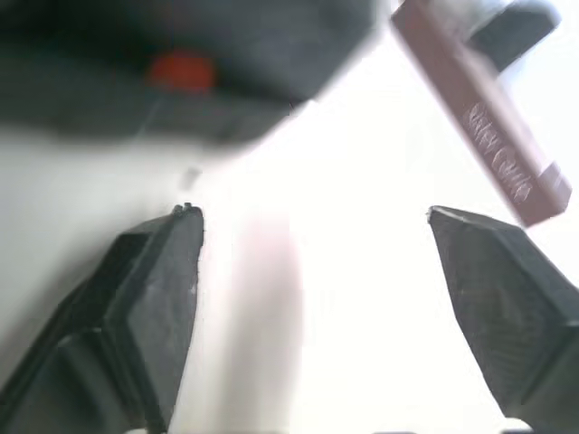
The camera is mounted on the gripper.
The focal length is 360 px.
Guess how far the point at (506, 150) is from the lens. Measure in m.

around 0.362 metres

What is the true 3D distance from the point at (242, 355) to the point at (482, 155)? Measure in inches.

around 14.1 inches

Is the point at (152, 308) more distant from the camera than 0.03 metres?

yep

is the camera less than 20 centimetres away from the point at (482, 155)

nope

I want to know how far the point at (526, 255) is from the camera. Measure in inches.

around 2.5 inches

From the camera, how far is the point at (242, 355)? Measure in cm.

around 10.5 centimetres

